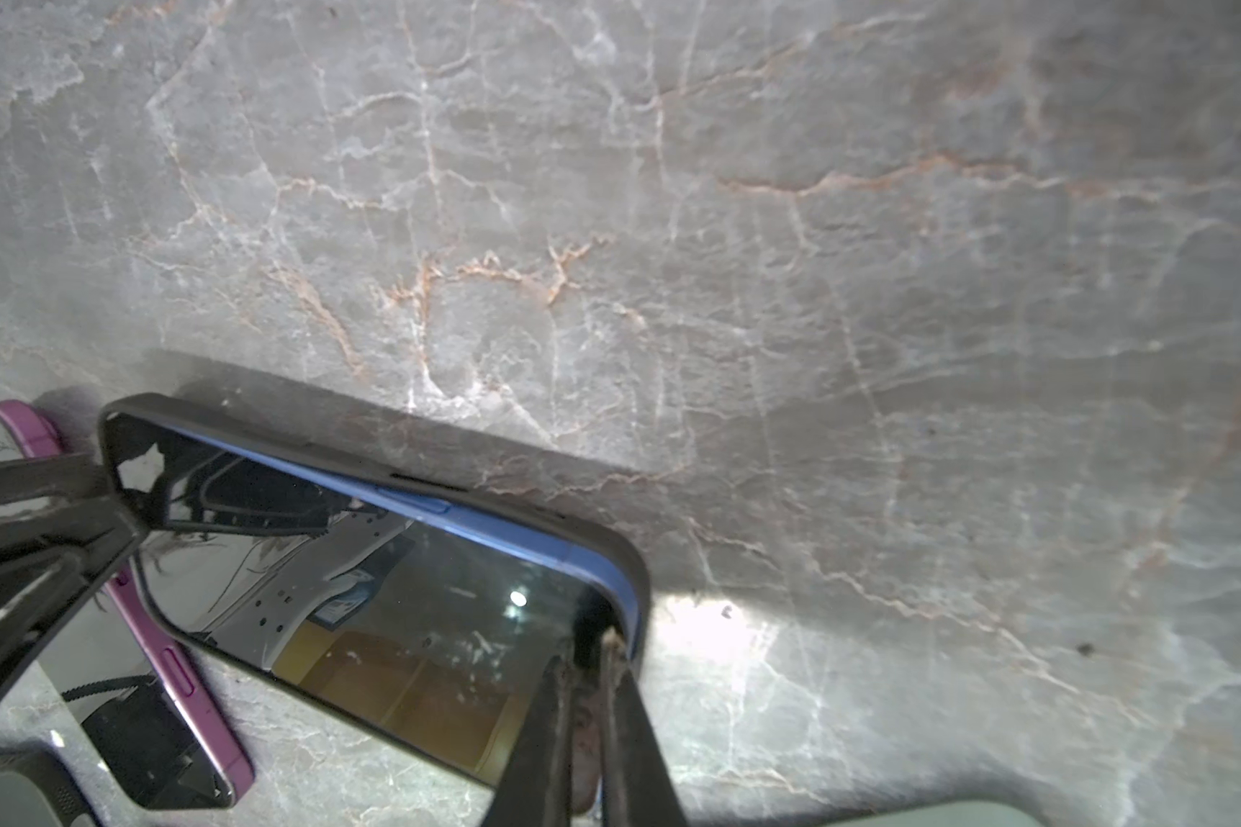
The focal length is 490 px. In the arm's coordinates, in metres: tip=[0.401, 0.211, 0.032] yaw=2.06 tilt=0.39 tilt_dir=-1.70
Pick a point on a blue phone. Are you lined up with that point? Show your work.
Blue phone: at (398, 612)
Spot straight below the gripper: (595, 639)
Error right in the picture ~ -0.051 m
Error up in the picture ~ -0.005 m, after correcting for the viewing angle (in raw pixels, the point is above the landing spot)
Picture right, in the arm's axes = (cos(yaw), sin(yaw)) = (cos(2.06), sin(2.06)) = (-0.470, 0.883)
Picture up, in the arm's axes = (-sin(yaw), cos(yaw)) = (-0.883, -0.470)
Move = error right * picture right + error up * picture up = -0.051 * (-0.470, 0.883) + (-0.005) * (-0.883, -0.470) = (0.028, -0.043) m
New position = tip + move = (0.401, 0.211) + (0.028, -0.043) = (0.429, 0.168) m
Distance to move = sqrt(0.028**2 + (-0.043)**2) = 0.051 m
Lined up (within 0.02 m)? 0.051 >= 0.02, so no
